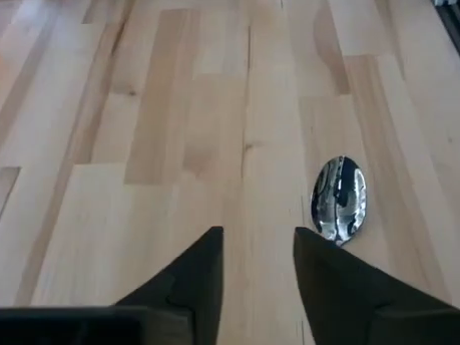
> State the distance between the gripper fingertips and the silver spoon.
104 mm.
